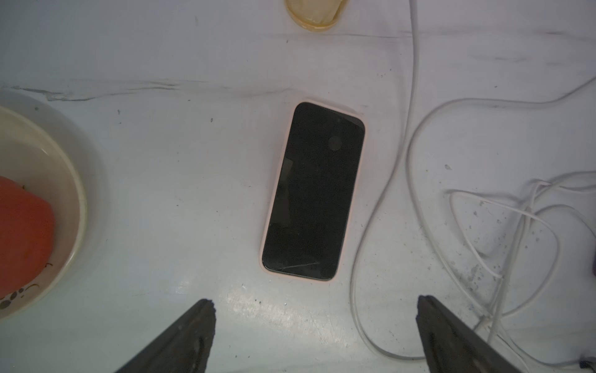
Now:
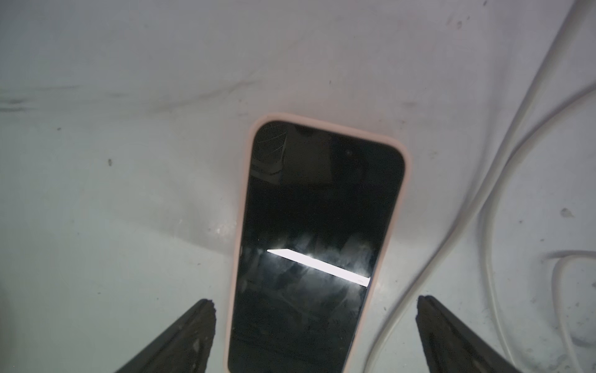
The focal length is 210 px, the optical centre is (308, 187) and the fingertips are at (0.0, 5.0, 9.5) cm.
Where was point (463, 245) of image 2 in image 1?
[400, 182]
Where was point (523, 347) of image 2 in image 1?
[449, 260]
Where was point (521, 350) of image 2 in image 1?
[448, 262]
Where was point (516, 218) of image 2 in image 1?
[424, 168]
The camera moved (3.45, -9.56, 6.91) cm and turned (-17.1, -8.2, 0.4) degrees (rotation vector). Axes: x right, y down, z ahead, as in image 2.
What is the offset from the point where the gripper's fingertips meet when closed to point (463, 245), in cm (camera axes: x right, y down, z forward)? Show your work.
Match in image 1: (400, 182)
Lens distortion: small
With the camera's turn undone = (400, 182) rotated by (17.1, 8.2, -0.4) degrees = (445, 113)
Shift in y = 113 - 245 = -132 px
Pixels from centre = 113 - 187 = -74 px
Depth = (focal length × move down - pixels from centre × move ahead) / shift = (210 × (-9.56) - (-74) × 6.91) / (-132) = (-2007.6 - (-511.34)) / (-132) = -1496.26 / (-132) = 11.3 cm
Right of the camera = (x - centre x) × depth / focal length = (463 - 308) × 11.3 / 210 = 8.3 cm
Down from the camera = (y - centre y) × depth / focal length = (245 - 187) × 11.3 / 210 = 3.1 cm
Offset = (right, down, depth) - fingertips = (8.3, 3.1, 11.3) - (0.0, 5.0, 9.5) = (8.3, -1.9, 1.8) cm
If I closed now, would that point be between the fingertips? no
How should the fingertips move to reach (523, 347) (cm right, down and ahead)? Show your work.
Match in image 1: (449, 260)
Lens distortion: small
With the camera's turn undone = (449, 260) rotated by (17.1, 8.2, -0.4) degrees = (487, 198)
Shift in y = 198 - 347 = -149 px
Pixels from centre = 198 - 187 = 11 px
Depth = (focal length × move down - pixels from centre × move ahead) / shift = (210 × (-9.56) - 11 × 6.91) / (-149) = (-2007.6 - 76.01) / (-149) = -2083.61 / (-149) = 14.0 cm
Right of the camera ≈ 14.4 cm
Down from the camera ≈ 10.1 cm
Offset = (right, down, depth) - fingertips = (14.4, 10.1, 14.0) - (0.0, 5.0, 9.5) = (14.4, 5.1, 4.5) cm
If I closed now, would that point be between the fingertips? no
